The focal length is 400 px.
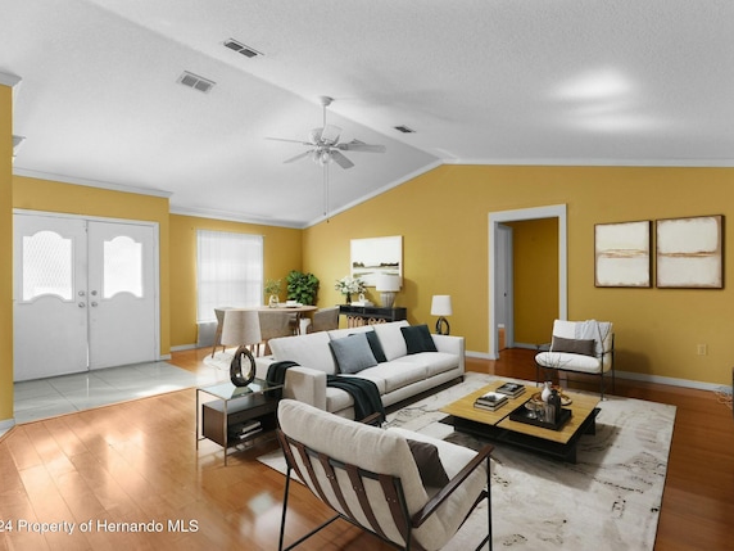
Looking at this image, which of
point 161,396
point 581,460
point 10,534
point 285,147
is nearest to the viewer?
point 10,534

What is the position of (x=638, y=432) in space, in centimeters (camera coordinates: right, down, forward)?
(238, 137, 348)

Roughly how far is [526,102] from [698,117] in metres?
1.41

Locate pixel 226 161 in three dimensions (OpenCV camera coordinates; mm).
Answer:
(-2056, -1674, 5951)

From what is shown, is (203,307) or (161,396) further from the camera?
(203,307)

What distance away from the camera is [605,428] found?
3.58 m

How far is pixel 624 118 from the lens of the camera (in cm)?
362

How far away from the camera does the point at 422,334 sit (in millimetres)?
5277

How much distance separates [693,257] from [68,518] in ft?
20.9

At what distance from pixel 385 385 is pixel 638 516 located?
2175 millimetres

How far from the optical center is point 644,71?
8.72 feet

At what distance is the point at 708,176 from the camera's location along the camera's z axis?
4.66 m

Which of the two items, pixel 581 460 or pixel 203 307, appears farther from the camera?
pixel 203 307

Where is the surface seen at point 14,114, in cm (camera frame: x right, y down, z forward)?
(-361, -164, 421)

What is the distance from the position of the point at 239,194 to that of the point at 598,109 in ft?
19.0

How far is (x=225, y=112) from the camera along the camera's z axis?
4.67 meters

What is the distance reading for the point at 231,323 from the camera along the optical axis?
374cm

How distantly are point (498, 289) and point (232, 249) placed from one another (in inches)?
212

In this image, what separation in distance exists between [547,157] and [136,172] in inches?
234

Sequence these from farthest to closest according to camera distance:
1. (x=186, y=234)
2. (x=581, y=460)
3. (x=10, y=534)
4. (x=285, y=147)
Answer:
(x=186, y=234) > (x=285, y=147) > (x=581, y=460) > (x=10, y=534)

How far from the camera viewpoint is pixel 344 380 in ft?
12.2

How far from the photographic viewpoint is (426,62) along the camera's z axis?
10.2ft
